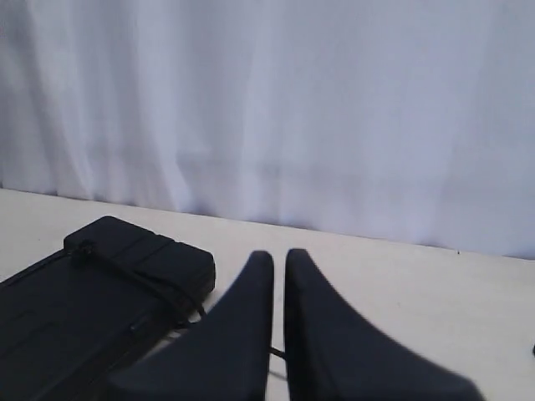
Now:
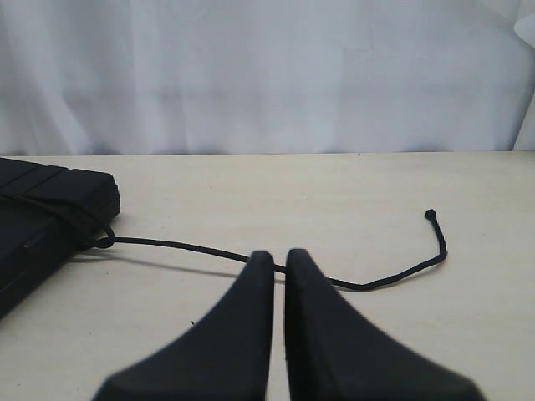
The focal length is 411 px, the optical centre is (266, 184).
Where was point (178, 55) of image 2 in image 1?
[284, 135]
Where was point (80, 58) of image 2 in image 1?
[196, 128]
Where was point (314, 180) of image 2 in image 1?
[407, 278]
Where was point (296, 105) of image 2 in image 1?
[395, 194]
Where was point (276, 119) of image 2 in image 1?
[372, 205]
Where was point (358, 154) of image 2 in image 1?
[457, 252]
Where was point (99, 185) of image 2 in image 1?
[200, 265]
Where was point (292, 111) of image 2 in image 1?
[391, 199]
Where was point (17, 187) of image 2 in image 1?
[130, 258]
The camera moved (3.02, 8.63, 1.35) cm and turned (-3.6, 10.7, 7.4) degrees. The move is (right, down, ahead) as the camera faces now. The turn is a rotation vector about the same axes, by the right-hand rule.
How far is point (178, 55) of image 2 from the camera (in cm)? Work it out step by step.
Match in image 1: (284, 135)
Lens distortion: small
Without the rotation = (284, 135) rotated by (3.6, -10.7, -7.4) degrees = (198, 111)
Parallax in y = 111 − 55 = 56 px
Pixels from centre = 111 − 184 = -73 px
Depth = (focal length × move down − pixels from centre × move ahead) ÷ parallax = (411 × 8.63 − (-73) × 1.35) ÷ 56 = (3546.93 − (-98.55)) ÷ 56 = 3645.48 ÷ 56 = 65.1 cm
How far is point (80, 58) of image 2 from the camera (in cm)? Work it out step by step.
Match in image 1: (196, 128)
Lens distortion: small
Without the rotation = (196, 128) rotated by (3.6, -10.7, -7.4) degrees = (103, 113)
Parallax in y = 113 − 58 = 55 px
Pixels from centre = 113 − 184 = -71 px
Depth = (focal length × move down − pixels from centre × move ahead) ÷ parallax = (411 × 8.63 − (-71) × 1.35) ÷ 55 = (3546.93 − (-95.85)) ÷ 55 = 3642.78 ÷ 55 = 66.2 cm
